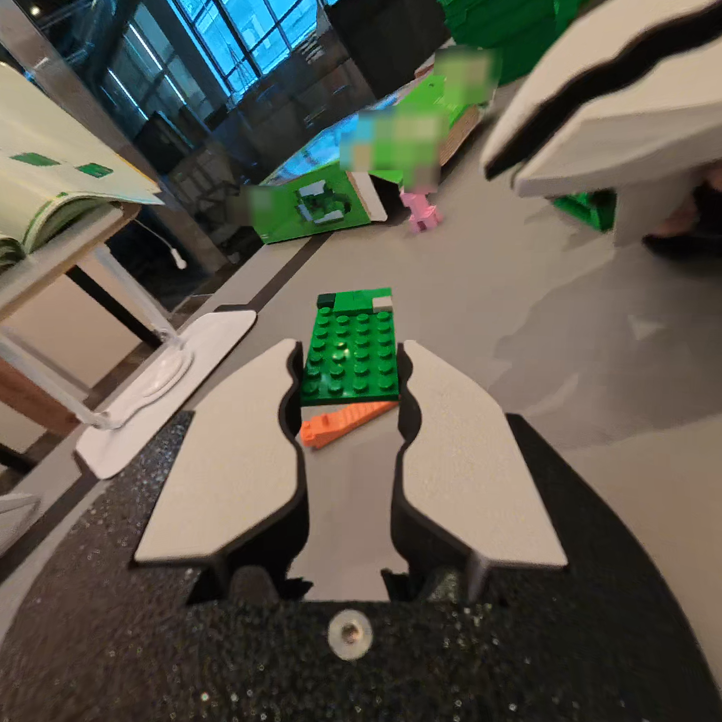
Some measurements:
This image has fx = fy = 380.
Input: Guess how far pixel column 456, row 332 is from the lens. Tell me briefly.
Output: From where the picture was taken, pixel column 456, row 332 is about 9.5 inches away.
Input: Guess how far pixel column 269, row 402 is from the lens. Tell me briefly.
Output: From where the picture was taken, pixel column 269, row 402 is about 3.8 inches away.
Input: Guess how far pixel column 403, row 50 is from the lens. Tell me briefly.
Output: From where the picture was taken, pixel column 403, row 50 is about 55.7 inches away.
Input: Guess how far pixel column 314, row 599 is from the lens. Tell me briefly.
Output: From where the picture was taken, pixel column 314, row 599 is about 6.4 inches away.
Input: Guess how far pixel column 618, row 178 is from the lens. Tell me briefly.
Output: From where the picture was taken, pixel column 618, row 178 is about 4.3 inches away.
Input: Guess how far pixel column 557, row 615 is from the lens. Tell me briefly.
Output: From where the picture was taken, pixel column 557, row 615 is about 2.2 inches away.
